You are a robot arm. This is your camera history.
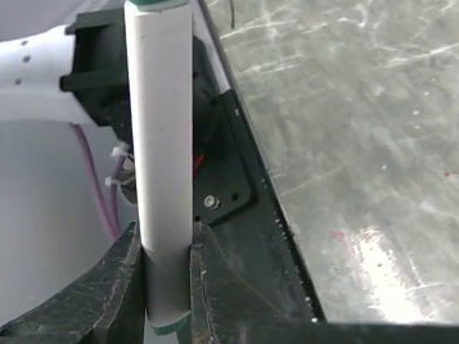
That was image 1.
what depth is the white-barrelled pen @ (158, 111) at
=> 10.3 centimetres
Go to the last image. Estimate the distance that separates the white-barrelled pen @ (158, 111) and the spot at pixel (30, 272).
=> 51.5 centimetres
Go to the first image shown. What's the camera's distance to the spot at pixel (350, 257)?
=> 36.2 centimetres
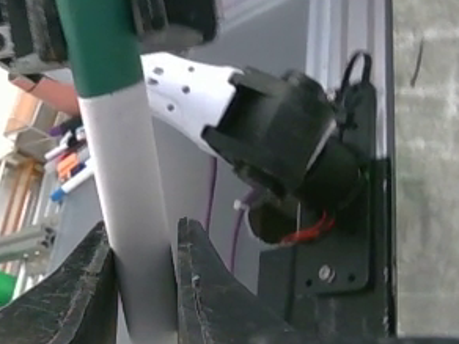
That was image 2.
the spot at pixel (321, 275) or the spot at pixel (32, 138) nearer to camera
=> The spot at pixel (321, 275)
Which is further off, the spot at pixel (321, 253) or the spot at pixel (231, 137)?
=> The spot at pixel (321, 253)
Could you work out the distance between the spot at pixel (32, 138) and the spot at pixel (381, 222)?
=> 185.3 centimetres
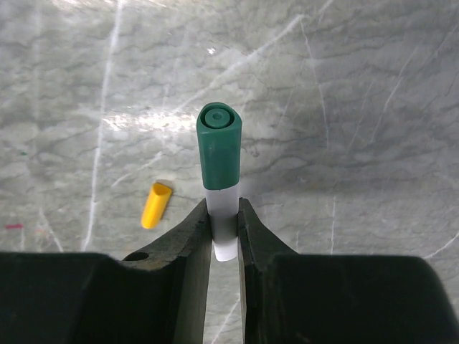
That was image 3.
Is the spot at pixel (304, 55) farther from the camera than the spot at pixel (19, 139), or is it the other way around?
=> The spot at pixel (19, 139)
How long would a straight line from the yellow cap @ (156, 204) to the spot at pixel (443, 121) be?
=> 16.8 centimetres
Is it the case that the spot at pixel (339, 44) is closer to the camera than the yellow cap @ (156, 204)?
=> Yes
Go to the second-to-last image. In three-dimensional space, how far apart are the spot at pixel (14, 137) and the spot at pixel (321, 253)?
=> 187.5 centimetres
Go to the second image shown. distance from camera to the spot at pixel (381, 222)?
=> 51.4 centimetres
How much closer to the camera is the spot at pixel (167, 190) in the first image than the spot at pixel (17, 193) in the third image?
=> 8.5 centimetres
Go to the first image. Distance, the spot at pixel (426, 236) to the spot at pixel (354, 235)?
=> 4.8 centimetres
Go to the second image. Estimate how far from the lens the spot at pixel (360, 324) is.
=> 48.9 centimetres
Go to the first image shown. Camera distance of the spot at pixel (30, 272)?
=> 55.5 centimetres
